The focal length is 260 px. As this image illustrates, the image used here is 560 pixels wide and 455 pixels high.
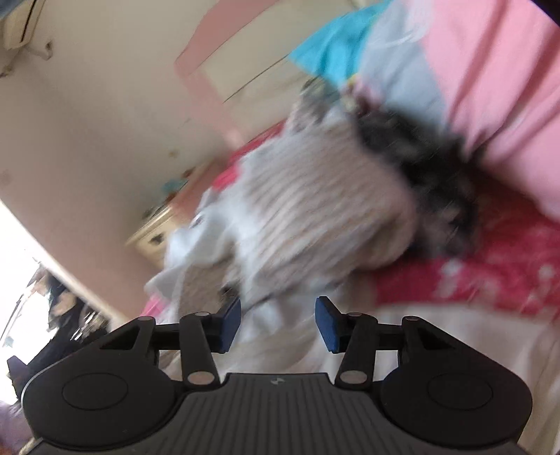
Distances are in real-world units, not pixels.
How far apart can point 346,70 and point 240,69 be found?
638mm

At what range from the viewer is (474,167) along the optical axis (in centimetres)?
18.8

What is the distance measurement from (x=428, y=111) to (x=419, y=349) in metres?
0.20

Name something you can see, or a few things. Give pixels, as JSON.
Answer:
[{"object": "pink pillow", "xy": [490, 70]}]

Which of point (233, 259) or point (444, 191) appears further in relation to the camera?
point (233, 259)

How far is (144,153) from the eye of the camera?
4.285 ft

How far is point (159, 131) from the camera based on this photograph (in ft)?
3.84

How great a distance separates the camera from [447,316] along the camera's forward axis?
164 mm

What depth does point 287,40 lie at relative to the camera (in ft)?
2.19

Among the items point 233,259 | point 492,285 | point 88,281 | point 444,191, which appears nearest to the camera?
point 492,285

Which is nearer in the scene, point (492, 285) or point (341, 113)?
point (492, 285)

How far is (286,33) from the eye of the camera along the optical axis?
2.128ft

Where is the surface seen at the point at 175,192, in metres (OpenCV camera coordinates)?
(-0.420, -0.198, 1.014)

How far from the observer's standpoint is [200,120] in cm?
107.9

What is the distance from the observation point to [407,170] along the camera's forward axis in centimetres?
21.1

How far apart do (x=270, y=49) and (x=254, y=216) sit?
0.80 m

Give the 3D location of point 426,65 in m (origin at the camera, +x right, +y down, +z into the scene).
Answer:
(0.110, -0.130, 0.139)

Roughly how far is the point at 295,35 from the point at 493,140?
31.02 inches
